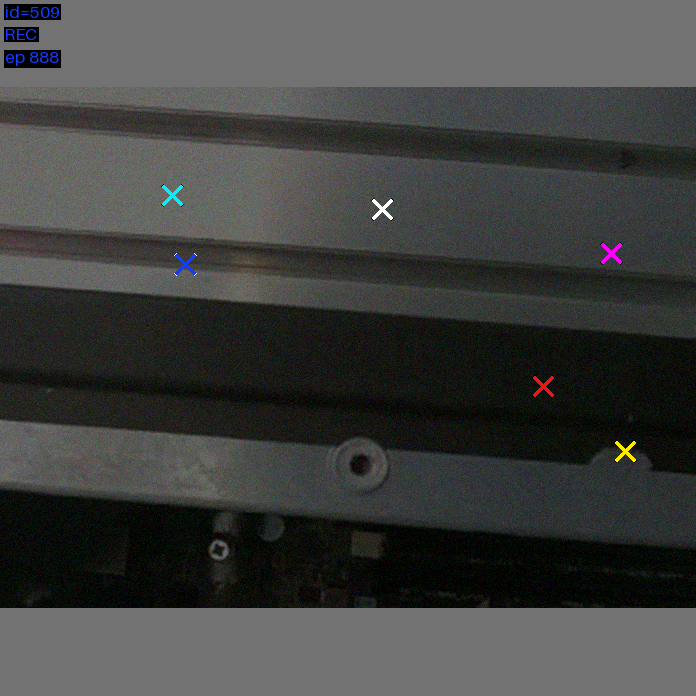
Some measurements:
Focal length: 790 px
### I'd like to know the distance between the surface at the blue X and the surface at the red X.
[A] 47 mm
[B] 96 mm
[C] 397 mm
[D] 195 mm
D

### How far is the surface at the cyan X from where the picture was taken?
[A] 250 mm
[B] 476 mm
A

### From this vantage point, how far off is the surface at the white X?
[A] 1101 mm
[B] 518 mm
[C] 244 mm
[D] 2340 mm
C

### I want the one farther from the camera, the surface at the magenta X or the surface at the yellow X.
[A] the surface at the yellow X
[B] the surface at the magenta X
B

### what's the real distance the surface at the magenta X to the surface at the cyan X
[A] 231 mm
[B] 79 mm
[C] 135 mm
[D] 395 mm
C

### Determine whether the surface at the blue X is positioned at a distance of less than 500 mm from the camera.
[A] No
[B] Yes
B

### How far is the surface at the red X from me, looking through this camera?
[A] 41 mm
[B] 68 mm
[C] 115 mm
B

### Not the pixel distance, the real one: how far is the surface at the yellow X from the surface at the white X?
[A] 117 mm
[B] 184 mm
B

